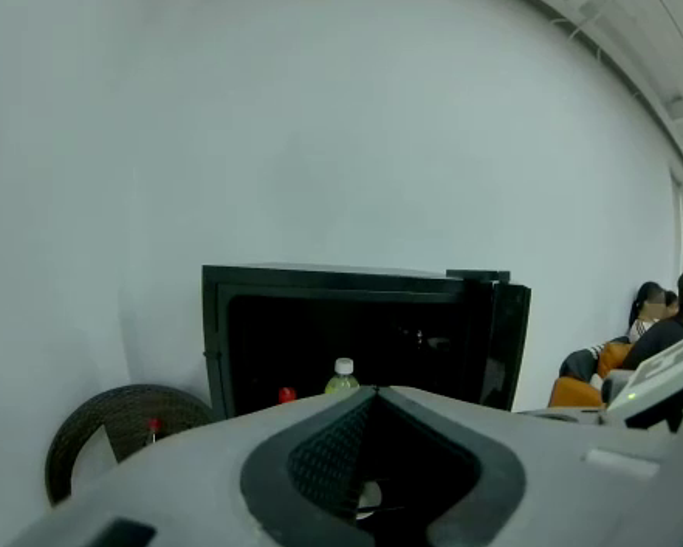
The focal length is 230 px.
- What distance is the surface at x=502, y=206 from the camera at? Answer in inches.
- 28.8 in.
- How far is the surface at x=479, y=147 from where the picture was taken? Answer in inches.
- 27.8 in.
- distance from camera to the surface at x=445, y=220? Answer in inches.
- 28.1 in.
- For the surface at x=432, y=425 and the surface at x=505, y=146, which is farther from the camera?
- The surface at x=505, y=146.
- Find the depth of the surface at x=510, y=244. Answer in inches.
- 29.4 in.
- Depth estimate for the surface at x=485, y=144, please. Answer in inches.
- 27.9 in.
